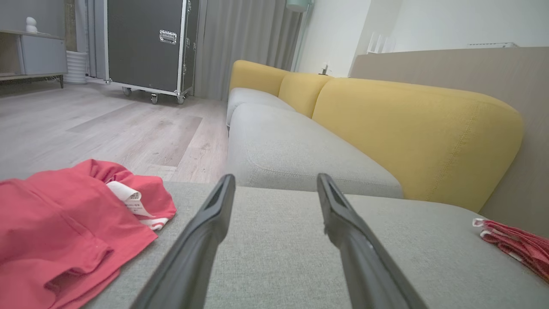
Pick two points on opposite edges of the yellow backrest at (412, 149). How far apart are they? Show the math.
Physical size ≈ 42.4 cm
Edge pixels: (404, 193), (425, 86)
Apparent size = √((425 - 404)² + (193 - 86)²) = 109 px
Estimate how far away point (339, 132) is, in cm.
123.0
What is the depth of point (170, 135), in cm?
153.0
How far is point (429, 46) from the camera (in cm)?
135.7
